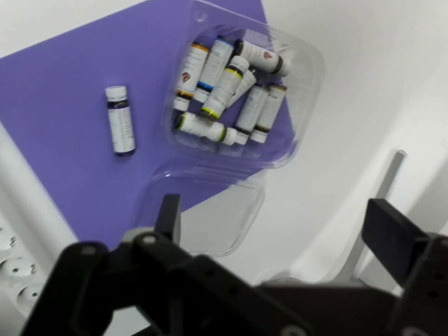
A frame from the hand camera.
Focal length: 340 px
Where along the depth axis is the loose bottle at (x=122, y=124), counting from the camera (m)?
0.378 metres.
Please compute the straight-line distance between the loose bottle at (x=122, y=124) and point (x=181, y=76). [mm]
87 millimetres.
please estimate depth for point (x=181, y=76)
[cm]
39.3 centimetres.
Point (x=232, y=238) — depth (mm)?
524 millimetres.
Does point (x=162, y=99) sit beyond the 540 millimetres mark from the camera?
No.
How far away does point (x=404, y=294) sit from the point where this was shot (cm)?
8.6 centimetres.
